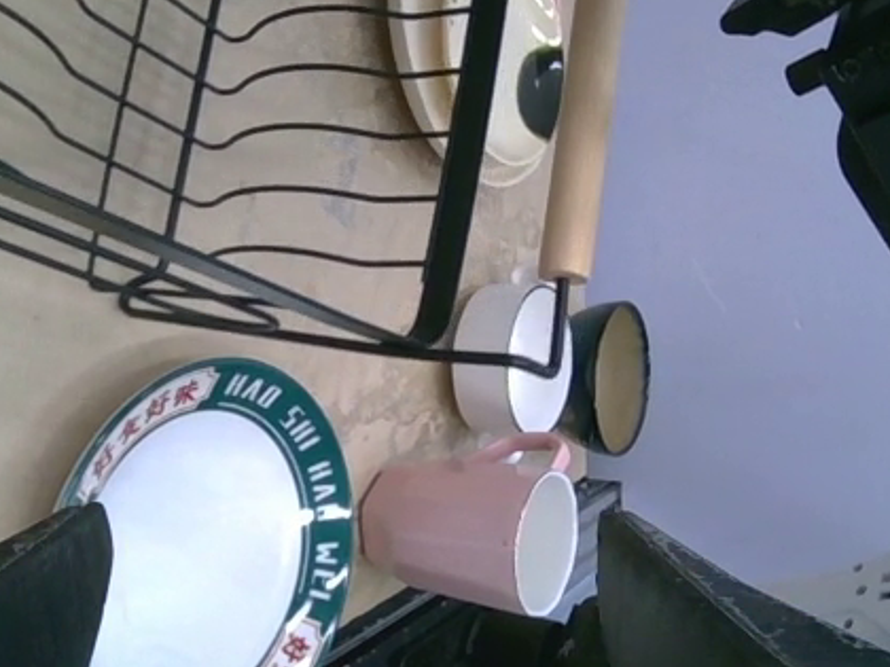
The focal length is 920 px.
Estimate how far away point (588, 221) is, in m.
0.31
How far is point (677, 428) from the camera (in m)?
0.86
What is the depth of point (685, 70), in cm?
80.7
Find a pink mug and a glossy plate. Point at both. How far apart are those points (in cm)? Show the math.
Pink mug: pixel (467, 524), depth ~ 50.3 cm
Glossy plate: pixel (212, 466), depth ~ 44.1 cm
Offset in the image plane ~ 13.3 cm
Depth offset = 50.3 - 44.1 = 6.2 cm
Distance = sqrt(offset in the image plane**2 + depth offset**2) = sqrt(13.3**2 + 6.2**2) = 14.7 cm
